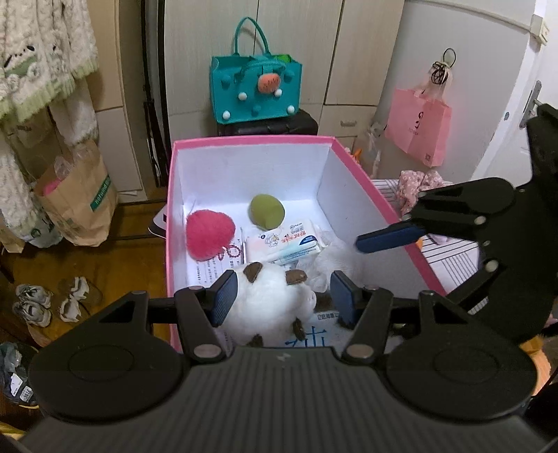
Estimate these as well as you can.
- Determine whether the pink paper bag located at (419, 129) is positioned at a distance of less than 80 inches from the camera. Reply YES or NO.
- YES
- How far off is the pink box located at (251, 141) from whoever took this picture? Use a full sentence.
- The z-distance from the camera to the pink box located at (251, 141) is 11.8 inches.
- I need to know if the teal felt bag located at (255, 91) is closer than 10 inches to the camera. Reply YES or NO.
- NO
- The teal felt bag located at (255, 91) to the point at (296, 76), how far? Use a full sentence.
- distance from the teal felt bag located at (255, 91) to the point at (296, 76) is roughly 5.9 inches
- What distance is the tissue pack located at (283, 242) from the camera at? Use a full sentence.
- The z-distance from the camera to the tissue pack located at (283, 242) is 10.9 inches.
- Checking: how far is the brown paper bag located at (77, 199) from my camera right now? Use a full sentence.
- The photo places the brown paper bag located at (77, 199) at a depth of 27.4 inches.
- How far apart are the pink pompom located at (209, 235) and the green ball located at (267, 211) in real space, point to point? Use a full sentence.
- As the crow flies, the pink pompom located at (209, 235) to the green ball located at (267, 211) is 3.2 inches.
